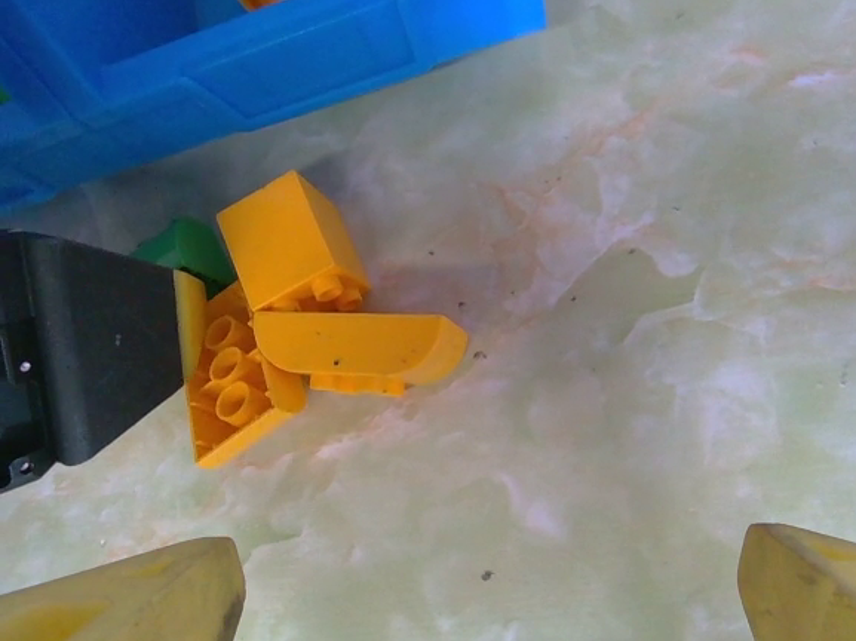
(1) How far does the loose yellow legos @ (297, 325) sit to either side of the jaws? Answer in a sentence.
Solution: Seen from the wrist camera, the loose yellow legos @ (297, 325) is offset from the fingertips by 2.3 inches to the left.
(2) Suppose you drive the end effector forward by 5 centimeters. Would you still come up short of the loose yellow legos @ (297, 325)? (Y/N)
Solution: Y.
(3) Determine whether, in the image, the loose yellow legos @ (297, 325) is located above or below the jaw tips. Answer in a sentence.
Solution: The loose yellow legos @ (297, 325) appears above the jaw tips in the image.
